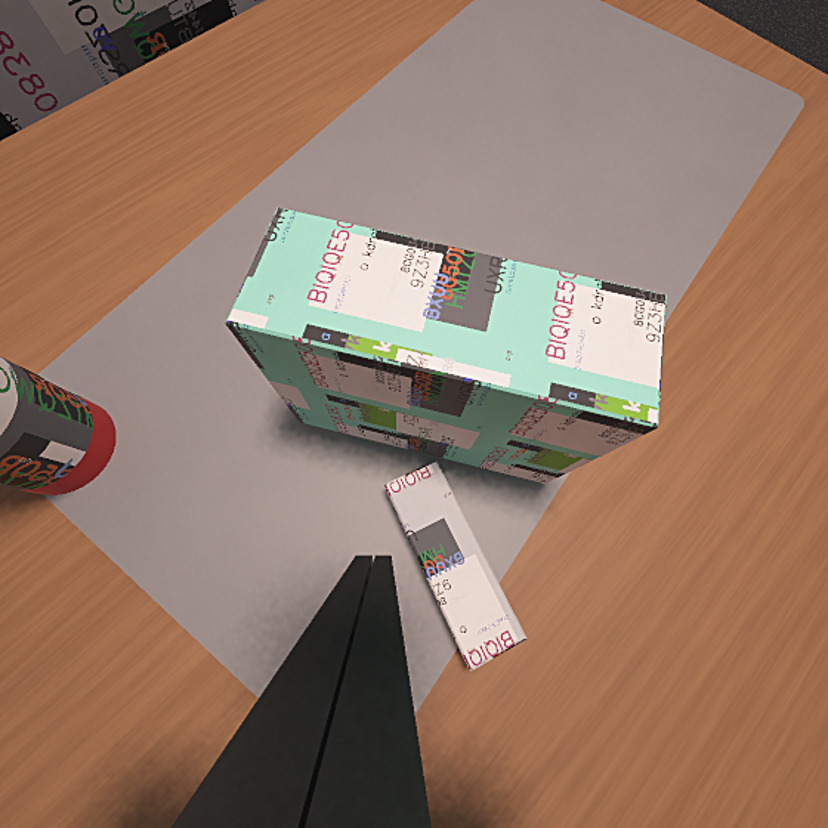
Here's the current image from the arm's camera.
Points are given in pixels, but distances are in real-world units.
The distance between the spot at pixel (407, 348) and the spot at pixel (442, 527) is 86 mm.
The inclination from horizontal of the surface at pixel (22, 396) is 90 deg.
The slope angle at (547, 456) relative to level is 90 deg.
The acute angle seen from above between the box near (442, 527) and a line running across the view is 64 deg.
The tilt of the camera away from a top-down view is 19 deg.
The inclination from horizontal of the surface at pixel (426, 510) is 0 deg.
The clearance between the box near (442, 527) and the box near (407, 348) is 4 mm.
